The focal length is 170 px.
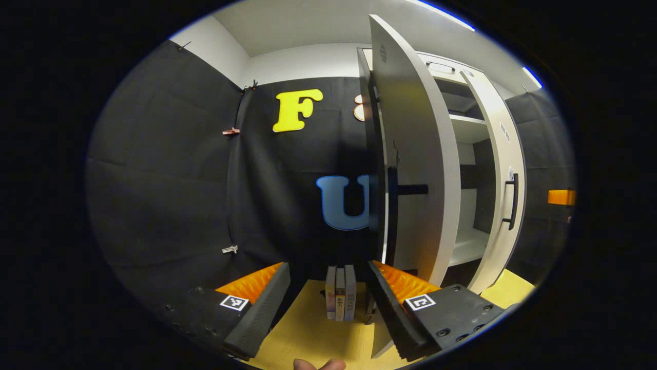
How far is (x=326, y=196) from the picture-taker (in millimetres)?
803

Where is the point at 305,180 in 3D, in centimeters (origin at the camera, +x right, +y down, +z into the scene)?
(-11.0, -3.8, 79.7)

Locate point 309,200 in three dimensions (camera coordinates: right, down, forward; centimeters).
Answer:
(-8.9, 7.3, 79.3)

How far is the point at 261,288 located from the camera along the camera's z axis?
90mm

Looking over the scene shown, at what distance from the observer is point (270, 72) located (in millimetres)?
828

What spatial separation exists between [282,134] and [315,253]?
72.0 centimetres

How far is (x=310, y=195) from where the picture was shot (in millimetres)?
795

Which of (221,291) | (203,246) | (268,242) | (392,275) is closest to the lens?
(221,291)

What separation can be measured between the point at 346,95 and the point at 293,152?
0.518 meters

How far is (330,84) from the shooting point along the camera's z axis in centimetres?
84.3

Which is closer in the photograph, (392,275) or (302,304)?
(392,275)

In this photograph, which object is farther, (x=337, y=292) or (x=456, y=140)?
(x=456, y=140)

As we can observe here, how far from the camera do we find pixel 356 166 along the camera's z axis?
32.06 inches

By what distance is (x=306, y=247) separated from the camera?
77.5 centimetres

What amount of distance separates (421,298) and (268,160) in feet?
2.731

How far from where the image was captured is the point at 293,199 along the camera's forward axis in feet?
2.573

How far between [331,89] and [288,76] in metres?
0.326

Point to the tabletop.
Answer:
(308, 334)
